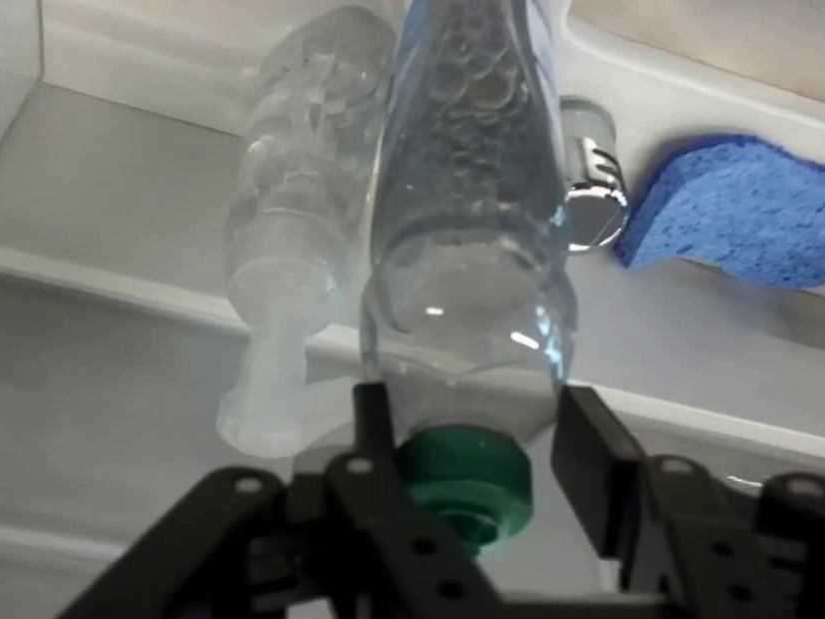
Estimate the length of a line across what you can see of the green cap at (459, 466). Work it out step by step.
True size ~ 2.8 cm
Endpoints: (424, 430), (522, 529)
Size in pixels = sqrt((522 - 424)**2 + (529 - 430)**2) = 139 px
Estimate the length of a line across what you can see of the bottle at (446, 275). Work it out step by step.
True size ~ 4.6 cm
Endpoints: (370, 275), (565, 275)
Size in pixels = 565 - 370 = 195 px
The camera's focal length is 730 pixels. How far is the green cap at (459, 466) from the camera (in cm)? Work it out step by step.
Distance = focal length * true size / size in pixels = 730 * 2.8 / 139 = 14.7 cm
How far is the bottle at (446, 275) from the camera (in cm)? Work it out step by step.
Distance = focal length * true size / size in pixels = 730 * 4.6 / 195 = 17.2 cm
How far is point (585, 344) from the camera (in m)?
0.336
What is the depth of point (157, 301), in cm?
29.1
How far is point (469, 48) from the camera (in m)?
0.192
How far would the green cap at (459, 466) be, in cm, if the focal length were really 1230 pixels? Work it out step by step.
Distance = focal length * true size / size in pixels = 1230 * 2.8 / 139 = 24.8 cm
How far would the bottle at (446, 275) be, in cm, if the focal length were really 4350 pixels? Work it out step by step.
Distance = focal length * true size / size in pixels = 4350 * 4.6 / 195 = 102.6 cm
